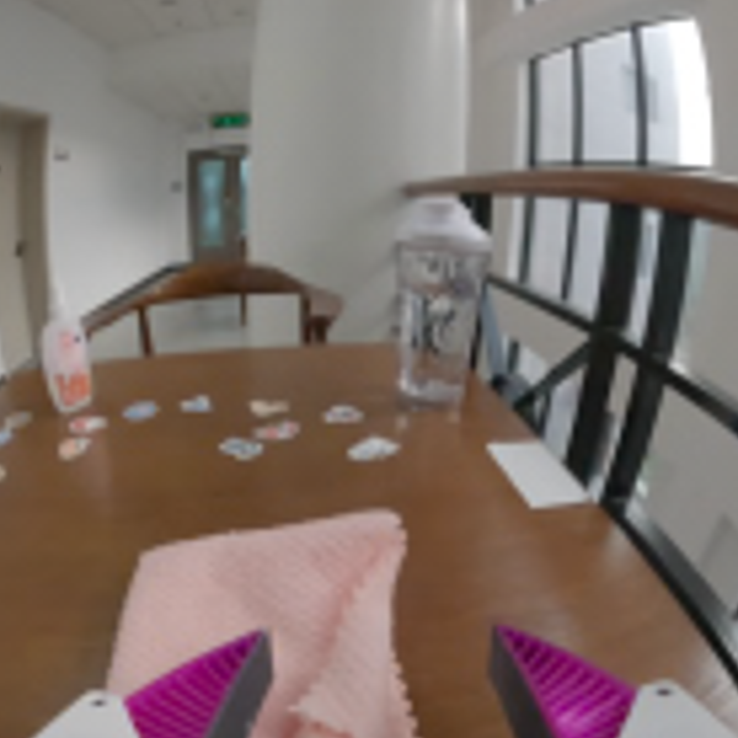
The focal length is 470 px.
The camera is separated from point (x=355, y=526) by 0.244 m.
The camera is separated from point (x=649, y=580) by 0.244 m.
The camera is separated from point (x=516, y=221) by 5.570 m.
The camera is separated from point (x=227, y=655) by 0.115 m.
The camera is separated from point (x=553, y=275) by 5.127 m.
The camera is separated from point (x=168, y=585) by 0.214 m.
